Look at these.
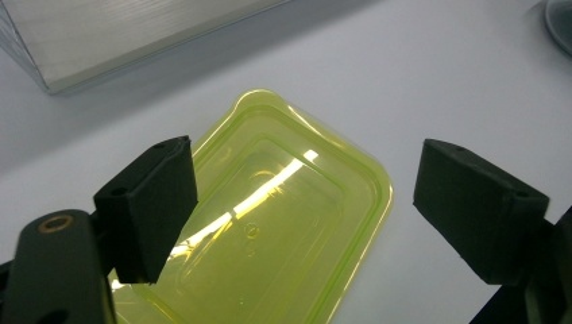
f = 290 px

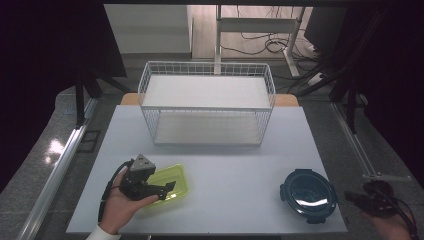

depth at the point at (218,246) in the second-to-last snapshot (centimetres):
19.0
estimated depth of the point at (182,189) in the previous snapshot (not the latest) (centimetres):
9.3
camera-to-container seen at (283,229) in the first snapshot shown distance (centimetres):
20.0
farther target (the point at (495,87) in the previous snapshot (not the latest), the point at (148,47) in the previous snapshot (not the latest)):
point at (495,87) in the previous snapshot (not the latest)
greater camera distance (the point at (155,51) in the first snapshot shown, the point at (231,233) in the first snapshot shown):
point at (155,51) in the first snapshot shown
